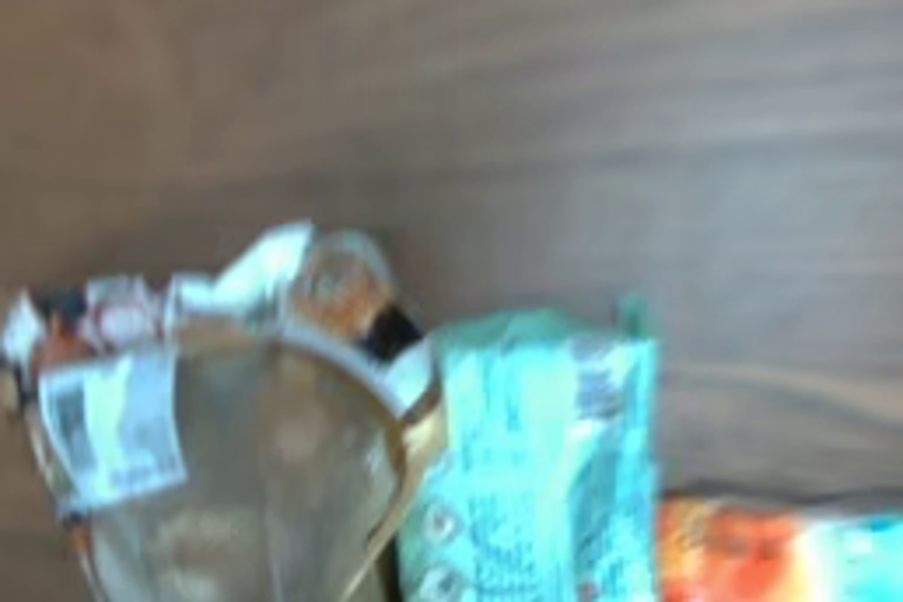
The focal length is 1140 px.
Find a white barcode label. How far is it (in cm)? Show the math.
Location: (110, 400)
Edges: (102, 362), (132, 499)
Span in the image = sqrt((132 - 102)**2 + (499 - 362)**2) = 140 px
Physical span ~ 3.8 cm
Distance = focal length * physical span / span in the image = 1140 * 3.8 / 140 = 30.9 cm
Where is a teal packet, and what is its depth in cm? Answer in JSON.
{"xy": [523, 551], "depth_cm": 31.8}
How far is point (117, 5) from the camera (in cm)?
34.5
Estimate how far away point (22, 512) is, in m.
0.34
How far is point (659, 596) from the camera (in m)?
0.31
